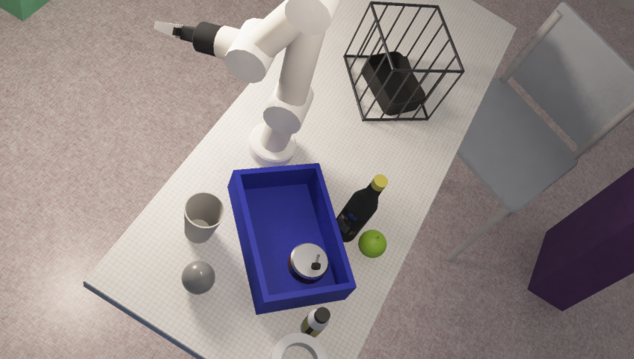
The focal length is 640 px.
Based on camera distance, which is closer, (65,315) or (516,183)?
(65,315)

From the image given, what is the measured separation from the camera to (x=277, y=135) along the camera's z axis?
1.42 m

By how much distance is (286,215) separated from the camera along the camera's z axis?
56.56 inches

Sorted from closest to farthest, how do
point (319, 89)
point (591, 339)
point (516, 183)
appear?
point (319, 89) → point (516, 183) → point (591, 339)

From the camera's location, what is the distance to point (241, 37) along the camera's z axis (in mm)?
1208

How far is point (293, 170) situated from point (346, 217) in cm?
16.0

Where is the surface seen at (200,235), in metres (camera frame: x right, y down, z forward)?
(-0.236, 0.115, 1.298)

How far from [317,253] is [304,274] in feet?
0.20

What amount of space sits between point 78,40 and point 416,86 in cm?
145.2

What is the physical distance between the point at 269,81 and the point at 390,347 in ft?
3.60

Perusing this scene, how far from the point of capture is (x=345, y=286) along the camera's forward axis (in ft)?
4.29

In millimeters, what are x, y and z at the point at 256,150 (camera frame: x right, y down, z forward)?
(-138, -66, 1461)

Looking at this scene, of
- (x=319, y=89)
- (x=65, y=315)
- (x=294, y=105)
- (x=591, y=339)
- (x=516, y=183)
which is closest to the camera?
(x=294, y=105)

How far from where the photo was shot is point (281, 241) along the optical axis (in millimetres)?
1400

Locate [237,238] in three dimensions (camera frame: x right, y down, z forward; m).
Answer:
(-0.171, 0.128, 1.375)

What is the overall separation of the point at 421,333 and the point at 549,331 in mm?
541

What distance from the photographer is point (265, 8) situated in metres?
2.87

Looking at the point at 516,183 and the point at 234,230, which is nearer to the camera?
the point at 234,230

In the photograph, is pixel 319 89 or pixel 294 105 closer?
pixel 294 105

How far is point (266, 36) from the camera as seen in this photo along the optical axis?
3.852 feet

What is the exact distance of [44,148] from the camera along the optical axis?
222.0 centimetres

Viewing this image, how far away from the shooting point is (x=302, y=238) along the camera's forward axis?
1419 millimetres

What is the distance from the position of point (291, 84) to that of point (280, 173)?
227 mm
